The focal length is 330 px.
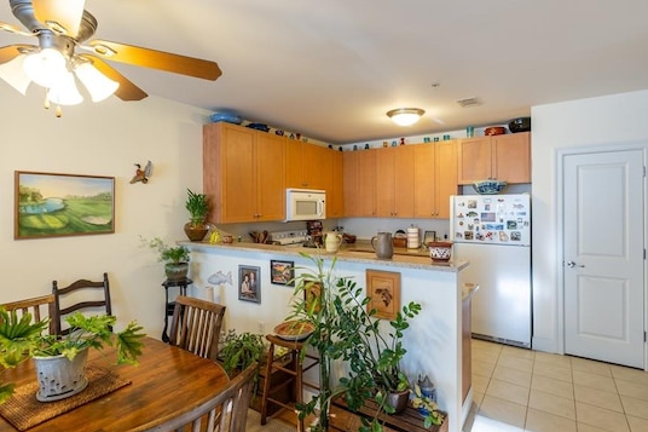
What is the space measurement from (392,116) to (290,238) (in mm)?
2088

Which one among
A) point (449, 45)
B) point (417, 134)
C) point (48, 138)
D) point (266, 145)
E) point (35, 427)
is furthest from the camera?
point (417, 134)

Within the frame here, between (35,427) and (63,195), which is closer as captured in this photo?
(35,427)

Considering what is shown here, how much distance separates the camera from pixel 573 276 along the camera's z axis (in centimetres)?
315

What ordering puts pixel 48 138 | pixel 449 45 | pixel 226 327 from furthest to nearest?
1. pixel 226 327
2. pixel 48 138
3. pixel 449 45

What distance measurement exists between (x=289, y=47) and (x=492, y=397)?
2.97 m

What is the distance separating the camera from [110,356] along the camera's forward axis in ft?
5.54

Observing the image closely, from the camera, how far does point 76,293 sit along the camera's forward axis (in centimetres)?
269

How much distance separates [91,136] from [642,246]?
4.88m

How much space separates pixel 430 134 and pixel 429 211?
3.57ft

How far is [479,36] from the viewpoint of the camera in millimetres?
1961

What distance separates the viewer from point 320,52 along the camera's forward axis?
2.20 metres

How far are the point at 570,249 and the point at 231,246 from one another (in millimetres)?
3312

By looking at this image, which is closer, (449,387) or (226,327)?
(449,387)

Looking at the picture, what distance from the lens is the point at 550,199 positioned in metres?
3.23

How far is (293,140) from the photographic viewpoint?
4.16 meters

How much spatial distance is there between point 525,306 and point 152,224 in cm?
381

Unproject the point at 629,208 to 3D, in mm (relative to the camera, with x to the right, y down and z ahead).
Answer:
(2858, -67, 2897)

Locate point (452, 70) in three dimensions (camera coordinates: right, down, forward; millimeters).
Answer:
(980, -1093, 2439)

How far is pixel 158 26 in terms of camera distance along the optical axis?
1.91 meters

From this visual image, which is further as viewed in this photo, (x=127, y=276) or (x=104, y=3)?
(x=127, y=276)

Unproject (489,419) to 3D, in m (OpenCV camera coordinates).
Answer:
(1.17, 1.44, 2.23)

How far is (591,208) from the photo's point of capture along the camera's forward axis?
3.06m
